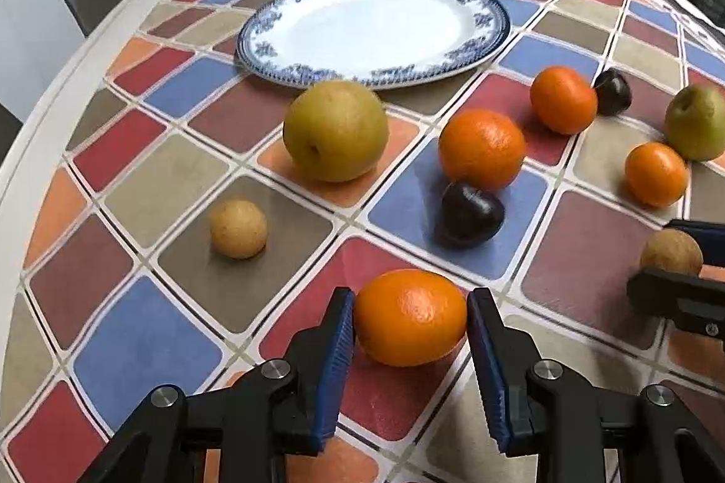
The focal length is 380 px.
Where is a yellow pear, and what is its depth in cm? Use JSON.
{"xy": [335, 131], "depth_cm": 15.6}
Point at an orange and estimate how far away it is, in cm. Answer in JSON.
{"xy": [411, 317], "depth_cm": 10.6}
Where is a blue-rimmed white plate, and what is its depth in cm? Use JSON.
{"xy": [375, 28], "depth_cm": 28.4}
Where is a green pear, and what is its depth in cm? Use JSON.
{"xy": [699, 122], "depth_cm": 17.4}
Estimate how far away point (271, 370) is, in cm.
7.8
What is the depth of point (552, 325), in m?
0.142
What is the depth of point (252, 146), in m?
0.206
